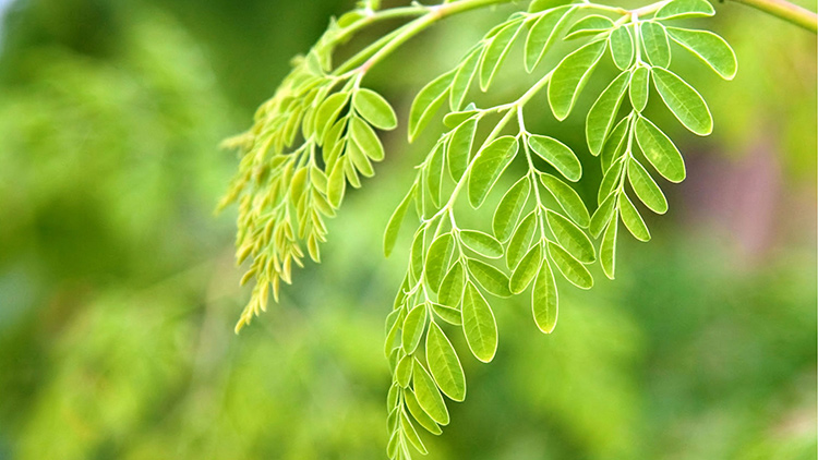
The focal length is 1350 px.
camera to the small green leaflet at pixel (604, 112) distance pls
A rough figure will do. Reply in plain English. Along the camera's viewing axis, the small green leaflet at pixel (604, 112) is 0.24 metres out.
